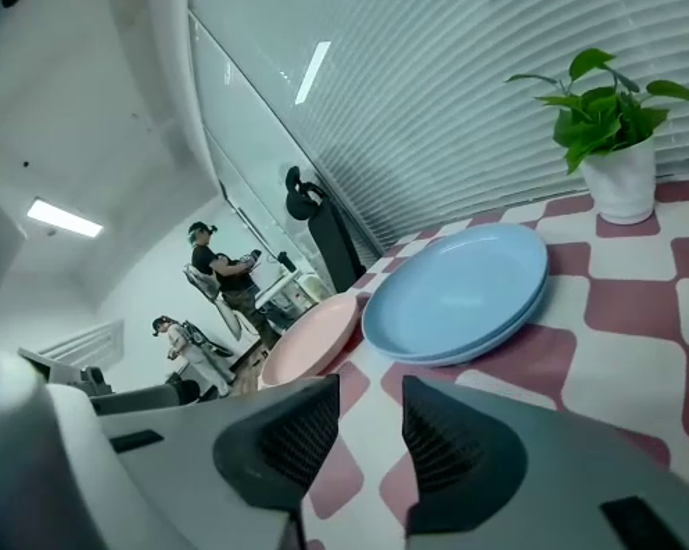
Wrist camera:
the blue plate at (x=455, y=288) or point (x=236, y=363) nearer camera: The blue plate at (x=455, y=288)
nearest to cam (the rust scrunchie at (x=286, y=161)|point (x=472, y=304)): Rust scrunchie not visible
